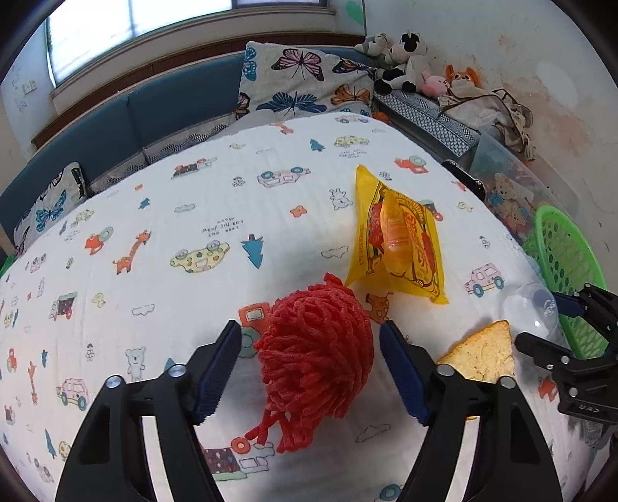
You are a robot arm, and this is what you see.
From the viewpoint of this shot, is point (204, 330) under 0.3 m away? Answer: Yes
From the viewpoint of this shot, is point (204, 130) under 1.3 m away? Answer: Yes
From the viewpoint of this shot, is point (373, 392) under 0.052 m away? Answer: No
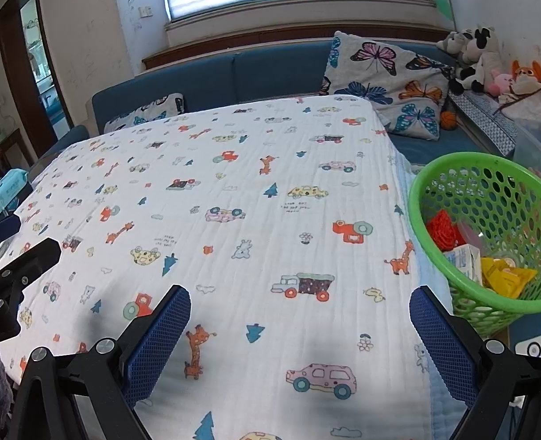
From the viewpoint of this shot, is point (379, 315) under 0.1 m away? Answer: No
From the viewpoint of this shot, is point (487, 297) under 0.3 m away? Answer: Yes
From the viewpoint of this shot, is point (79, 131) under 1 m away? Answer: No
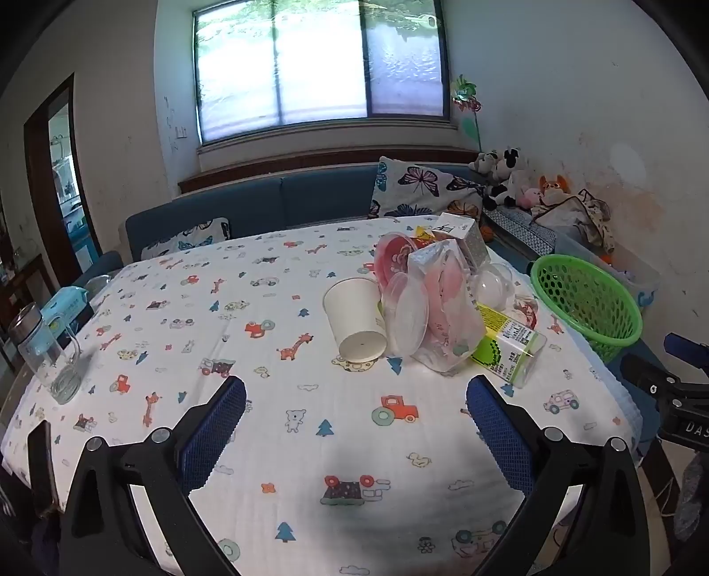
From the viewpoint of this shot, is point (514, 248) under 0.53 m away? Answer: No
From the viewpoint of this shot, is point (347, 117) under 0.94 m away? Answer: No
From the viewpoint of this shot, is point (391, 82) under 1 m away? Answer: No
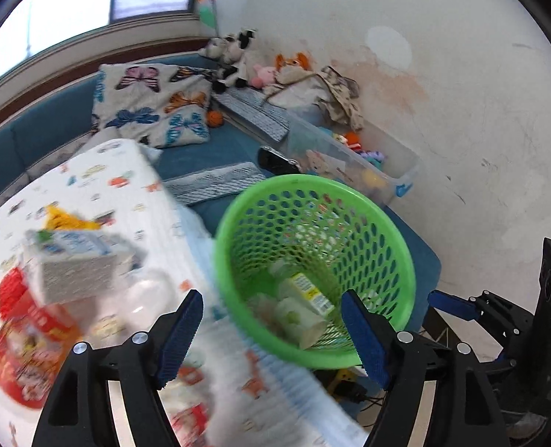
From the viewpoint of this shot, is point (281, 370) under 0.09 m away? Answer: No
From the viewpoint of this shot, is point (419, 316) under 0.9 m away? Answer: Yes
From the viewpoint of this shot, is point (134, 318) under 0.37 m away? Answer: Yes
